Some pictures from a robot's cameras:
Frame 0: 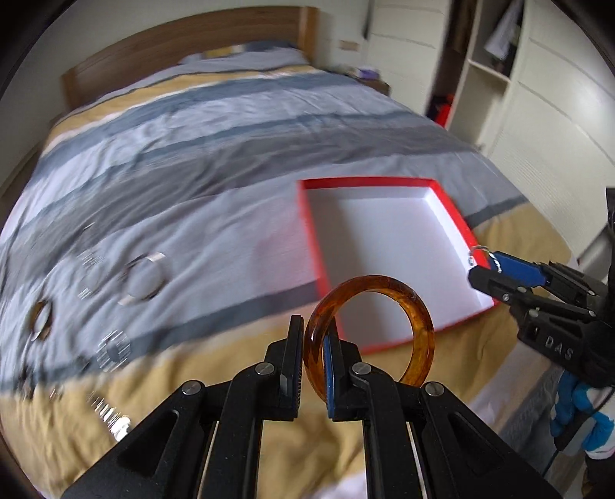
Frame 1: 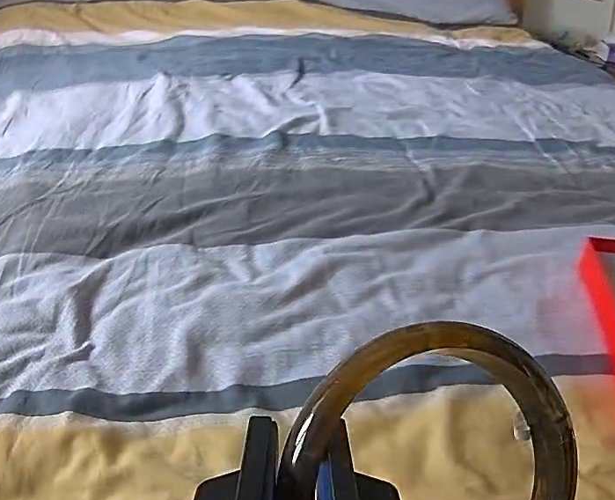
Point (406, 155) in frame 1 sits 27.7 inches from the camera.
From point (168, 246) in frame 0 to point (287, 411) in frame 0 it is 10.6 inches.
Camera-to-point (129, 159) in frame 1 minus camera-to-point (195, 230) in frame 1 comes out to 5.5 inches.
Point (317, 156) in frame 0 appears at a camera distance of 15.3 inches.
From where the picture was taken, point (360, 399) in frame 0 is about 2.7 inches away.
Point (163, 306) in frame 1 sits 17.1 inches from the camera.
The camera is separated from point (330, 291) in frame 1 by 18.0 inches.
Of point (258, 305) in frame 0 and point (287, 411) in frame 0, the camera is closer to point (287, 411) in frame 0.
